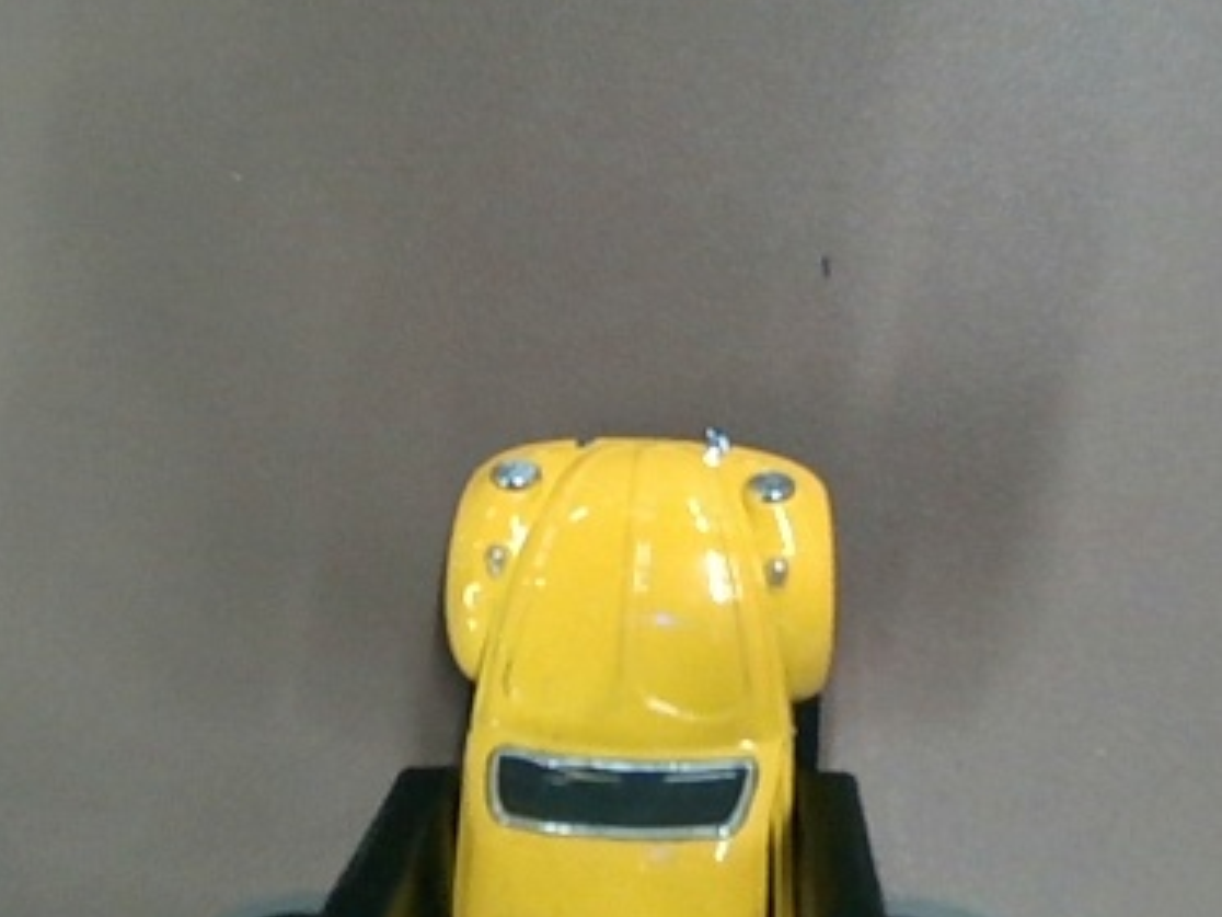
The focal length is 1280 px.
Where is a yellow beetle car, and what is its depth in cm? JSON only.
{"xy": [638, 586], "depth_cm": 14.1}
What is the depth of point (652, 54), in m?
0.17
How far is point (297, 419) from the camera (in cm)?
17.0
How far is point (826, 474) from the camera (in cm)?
16.9
